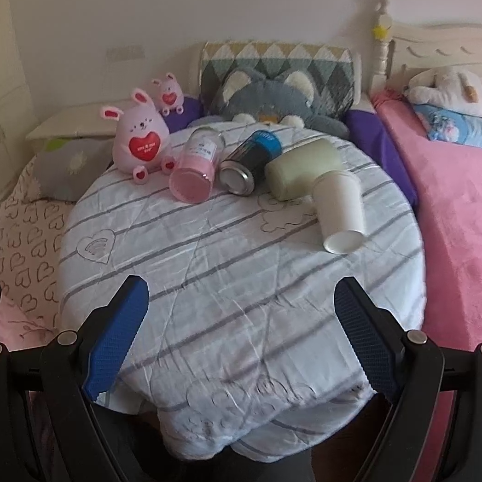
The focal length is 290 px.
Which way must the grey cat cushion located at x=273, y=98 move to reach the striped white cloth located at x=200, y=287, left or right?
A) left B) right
A
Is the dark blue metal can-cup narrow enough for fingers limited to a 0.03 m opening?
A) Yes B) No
B
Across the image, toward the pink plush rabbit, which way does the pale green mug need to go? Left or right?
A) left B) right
A
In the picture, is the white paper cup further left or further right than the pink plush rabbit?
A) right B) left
A
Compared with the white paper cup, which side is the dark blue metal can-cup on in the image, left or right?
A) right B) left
B
